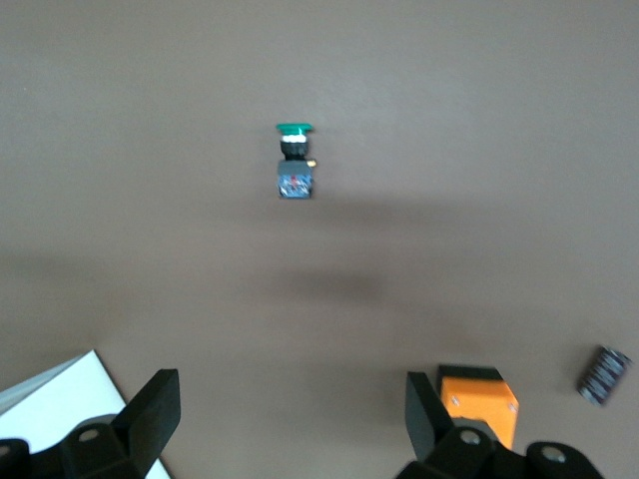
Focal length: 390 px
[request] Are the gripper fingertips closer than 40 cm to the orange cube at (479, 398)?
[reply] yes
